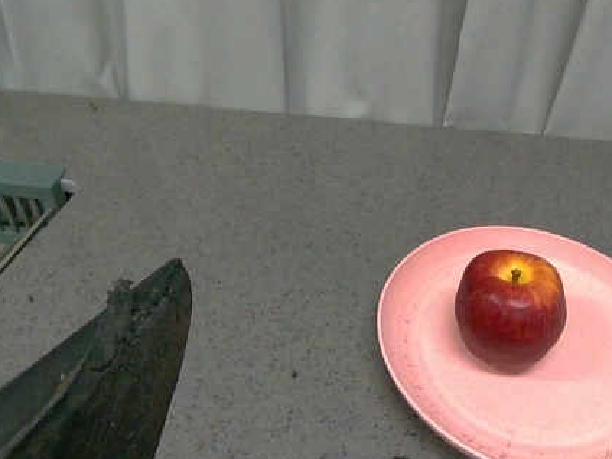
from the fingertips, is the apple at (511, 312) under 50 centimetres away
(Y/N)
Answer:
Y.
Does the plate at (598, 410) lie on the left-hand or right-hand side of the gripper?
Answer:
Right.
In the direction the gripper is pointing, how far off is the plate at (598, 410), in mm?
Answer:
Roughly 180 millimetres.
